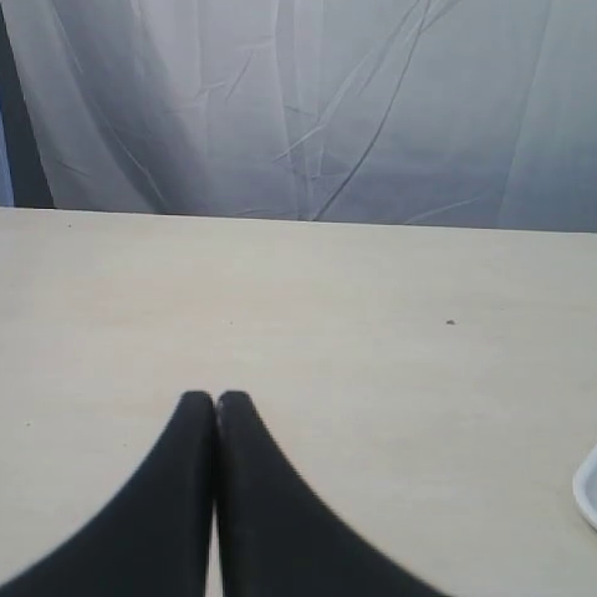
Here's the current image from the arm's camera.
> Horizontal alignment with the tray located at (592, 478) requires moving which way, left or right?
Right.
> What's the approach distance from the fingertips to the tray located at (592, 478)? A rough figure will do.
7 in.
